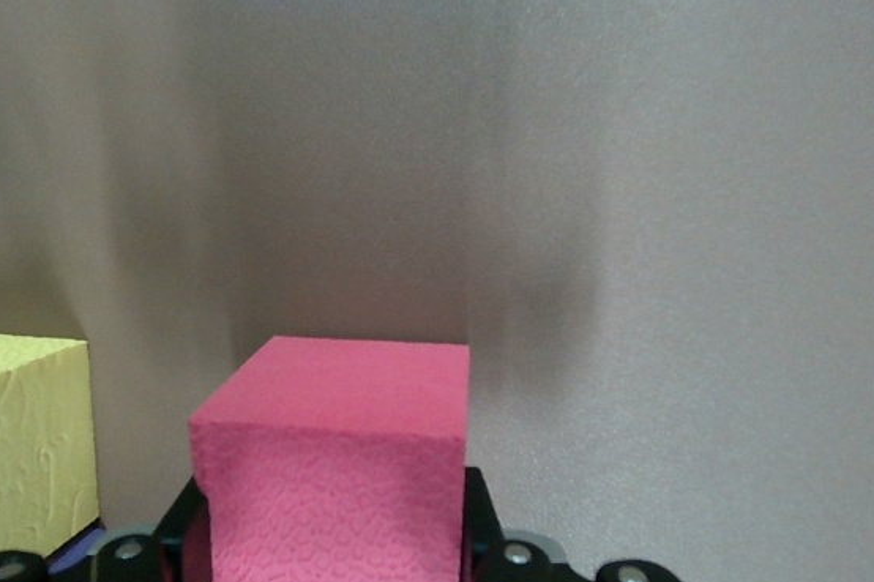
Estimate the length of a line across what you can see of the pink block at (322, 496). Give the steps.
Real size ≈ 5.5 cm
Endpoints: (209, 496), (461, 496)
Apparent size = 461 - 209 = 252 px
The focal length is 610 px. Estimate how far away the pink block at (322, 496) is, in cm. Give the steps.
Depth = focal length · real size / apparent size = 610 · 5.5 / 252 = 13.3 cm
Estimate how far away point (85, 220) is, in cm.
19.6
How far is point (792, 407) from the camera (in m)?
0.165
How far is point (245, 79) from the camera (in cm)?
18.0
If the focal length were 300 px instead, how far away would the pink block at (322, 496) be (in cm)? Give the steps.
Depth = focal length · real size / apparent size = 300 · 5.5 / 252 = 6.5 cm
